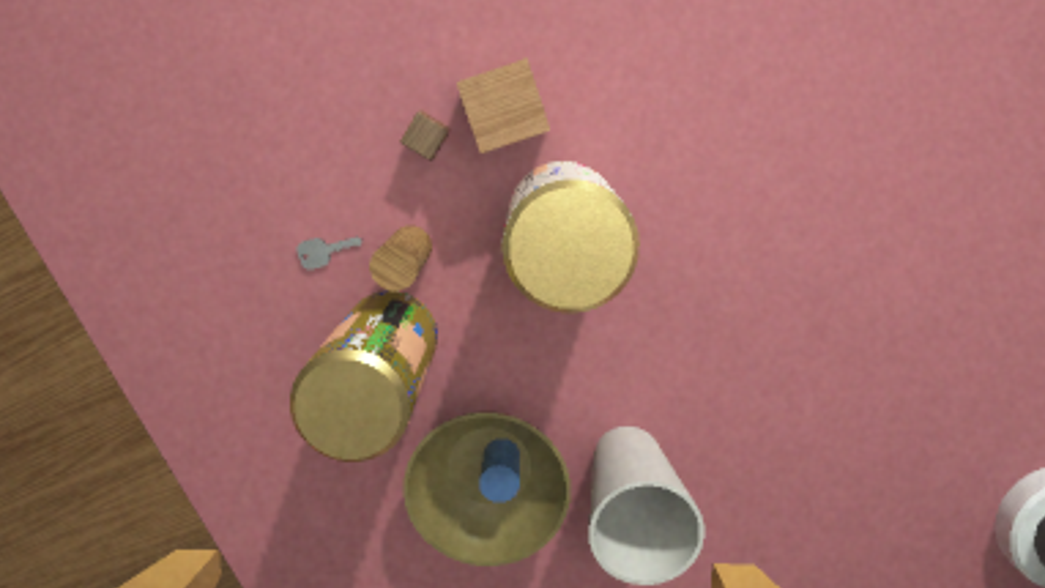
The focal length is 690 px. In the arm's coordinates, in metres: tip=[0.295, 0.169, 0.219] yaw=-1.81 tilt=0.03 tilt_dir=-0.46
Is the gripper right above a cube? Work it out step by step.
Cube: pixel (425, 135)
Spot straight below the gripper: (510, 249)
Offset right in the image ≈ -0.058 m
Offset up in the image ≈ 0.055 m
Image right, in the arm's axes = (cos(yaw), sin(yaw)) = (cos(-1.81), sin(-1.81)) = (-0.237, -0.972)
Image up, in the arm's axes = (-sin(yaw), cos(yaw)) = (0.972, -0.237)
Move = offset right · image right + offset up · image up = -0.058 · (-0.237, -0.972) + 0.055 · (0.972, -0.237) = (0.067, 0.043) m
Goal = tip + move = (0.295, 0.169) + (0.067, 0.043) = (0.362, 0.212) m
Distance to move = √(0.067² + 0.043²) = 0.080 m
Lined up (within 0.02 m)? 0.080 ≥ 0.02, so no
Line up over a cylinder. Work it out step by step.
Cylinder: pixel (400, 258)
Spot straight below the gripper: (510, 249)
Offset right in the image ≈ -0.068 m
Offset up in the image ≈ -0.018 m
Image right, in the arm's axes = (cos(yaw), sin(yaw)) = (cos(-1.81), sin(-1.81)) = (-0.237, -0.972)
Image up, in the arm's axes = (-sin(yaw), cos(yaw)) = (0.972, -0.237)
Move = offset right · image right + offset up · image up = -0.068 · (-0.237, -0.972) + (-0.018) · (0.972, -0.237) = (-0.001, 0.070) m
Goal = tip + move = (0.295, 0.169) + (-0.001, 0.070) = (0.294, 0.239) m
Distance to move = √((-0.001)² + 0.070²) = 0.070 m
Lined up already (within 0.02 m)? 0.070 ≥ 0.02, so no
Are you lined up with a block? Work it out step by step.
Block: pixel (504, 105)
Spot straight below the gripper: (510, 249)
Offset right in the image ≈ -0.006 m
Offset up in the image ≈ 0.075 m
Image right, in the arm's axes = (cos(yaw), sin(yaw)) = (cos(-1.81), sin(-1.81)) = (-0.237, -0.972)
Image up, in the arm's axes = (-sin(yaw), cos(yaw)) = (0.972, -0.237)
Move = offset right · image right + offset up · image up = -0.006 · (-0.237, -0.972) + 0.075 · (0.972, -0.237) = (0.074, -0.012) m
Goal = tip + move = (0.295, 0.169) + (0.074, -0.012) = (0.369, 0.157) m
Distance to move = √(0.074² + (-0.012)²) = 0.075 m
Lined up (within 0.02 m)? 0.075 ≥ 0.02, so no
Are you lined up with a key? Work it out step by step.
Key: pixel (321, 252)
Spot straight below the gripper: (510, 249)
Offset right in the image ≈ -0.134 m
Offset up in the image ≈ -0.030 m
Image right, in the arm's axes = (cos(yaw), sin(yaw)) = (cos(-1.81), sin(-1.81)) = (-0.237, -0.972)
Image up, in the arm's axes = (-sin(yaw), cos(yaw)) = (0.972, -0.237)
Move = offset right · image right + offset up · image up = -0.134 · (-0.237, -0.972) + (-0.030) · (0.972, -0.237) = (0.003, 0.137) m
Goal = tip + move = (0.295, 0.169) + (0.003, 0.137) = (0.298, 0.306) m
Distance to move = √(0.003² + 0.137²) = 0.137 m
Lined up (within 0.02 m)? 0.137 ≥ 0.02, so no
